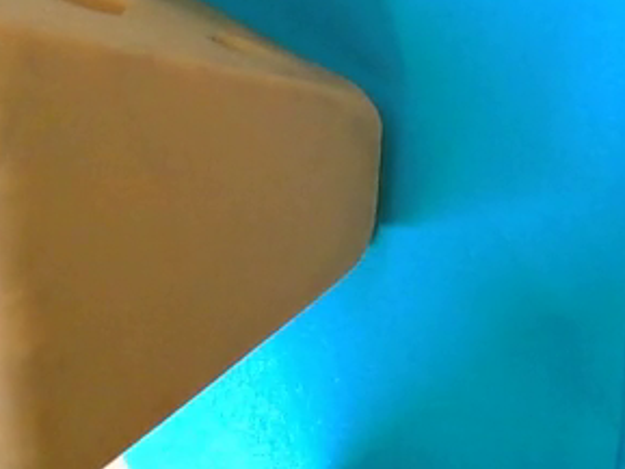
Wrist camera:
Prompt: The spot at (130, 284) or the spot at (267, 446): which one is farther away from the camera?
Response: The spot at (267, 446)

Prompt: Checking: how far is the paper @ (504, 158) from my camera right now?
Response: 6.6 cm

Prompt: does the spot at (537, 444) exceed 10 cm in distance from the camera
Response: No

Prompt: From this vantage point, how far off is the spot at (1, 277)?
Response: 4.9 cm

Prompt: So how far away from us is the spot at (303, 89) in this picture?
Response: 6.3 cm

